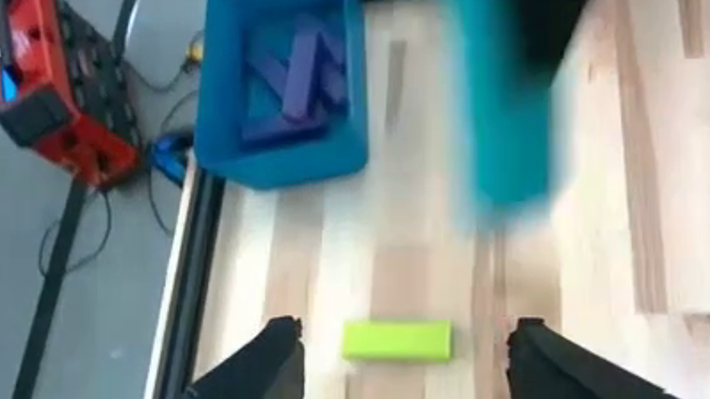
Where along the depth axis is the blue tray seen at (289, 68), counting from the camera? Around 51.7 cm.
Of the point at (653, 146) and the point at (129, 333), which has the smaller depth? The point at (653, 146).
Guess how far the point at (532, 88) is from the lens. Around 12.1 cm.
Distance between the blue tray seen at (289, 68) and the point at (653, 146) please Around 29.9 cm.
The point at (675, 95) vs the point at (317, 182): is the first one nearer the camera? Yes.
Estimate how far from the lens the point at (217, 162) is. Around 42.9 cm.
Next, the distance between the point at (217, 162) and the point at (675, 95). Around 32.8 cm.
